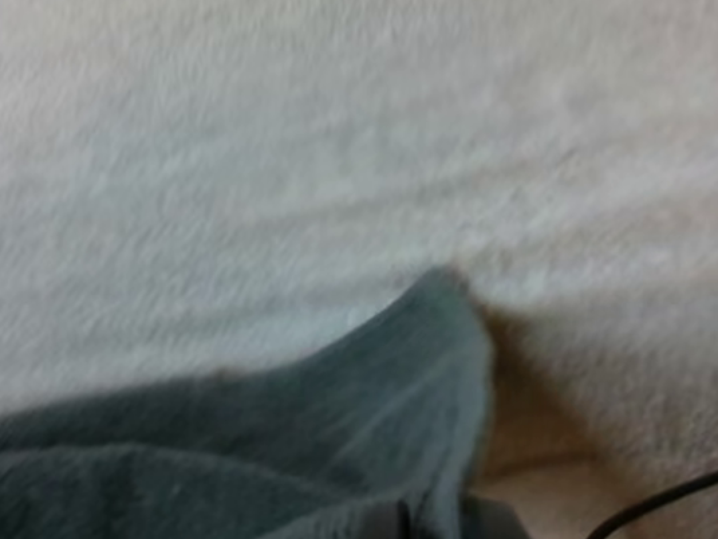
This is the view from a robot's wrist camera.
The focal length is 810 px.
Ranking pixel <576, 114> and pixel <275, 69> by distance from the camera, which comes out farther?
=> pixel <275, 69>
How far back from the lens is pixel <67, 185>? A rough figure will do.
=> 47 cm
Please tell me the depth of pixel <93, 247> as seen from the camera. A rough figure will do.
=> 46 cm
What's the depth to pixel <229, 173>? A rough figure will do.
=> 43 cm
Tell me the distance from the camera to pixel <318, 228>. A rough figure will do.
=> 41 cm
